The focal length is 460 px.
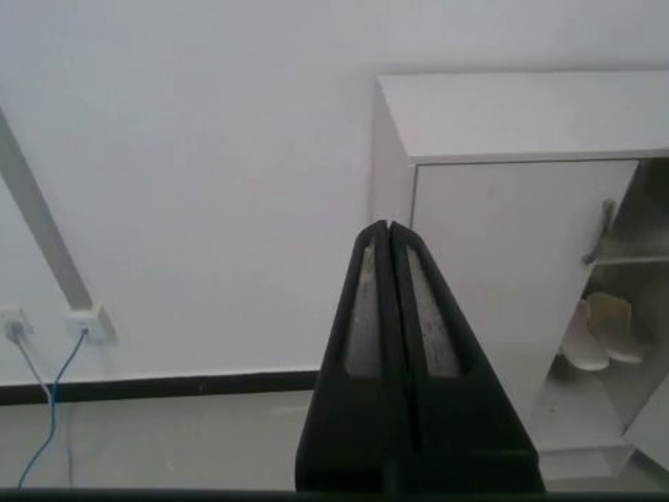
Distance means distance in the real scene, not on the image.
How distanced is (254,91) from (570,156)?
43.7 centimetres

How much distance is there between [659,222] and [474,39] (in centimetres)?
41.3

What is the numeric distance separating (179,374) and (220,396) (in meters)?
0.11

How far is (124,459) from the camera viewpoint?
986mm

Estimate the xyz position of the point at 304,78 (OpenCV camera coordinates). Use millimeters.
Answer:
(-43, -247, 662)

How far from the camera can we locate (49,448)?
1011 millimetres

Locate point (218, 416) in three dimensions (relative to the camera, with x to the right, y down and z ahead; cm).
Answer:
(-26.4, 37.6, 104.5)

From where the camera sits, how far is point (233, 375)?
104.2cm

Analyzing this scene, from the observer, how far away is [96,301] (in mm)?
899

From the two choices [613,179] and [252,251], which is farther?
[252,251]

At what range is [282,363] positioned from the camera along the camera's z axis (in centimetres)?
103.7

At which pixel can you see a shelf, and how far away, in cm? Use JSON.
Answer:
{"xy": [661, 248], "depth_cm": 66.2}

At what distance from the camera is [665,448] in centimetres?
78.4

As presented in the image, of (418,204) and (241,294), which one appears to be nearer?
(418,204)

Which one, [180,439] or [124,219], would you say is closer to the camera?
[124,219]

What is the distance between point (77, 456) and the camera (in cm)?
99.4

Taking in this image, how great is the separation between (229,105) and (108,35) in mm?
174

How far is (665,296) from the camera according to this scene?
29.07 inches
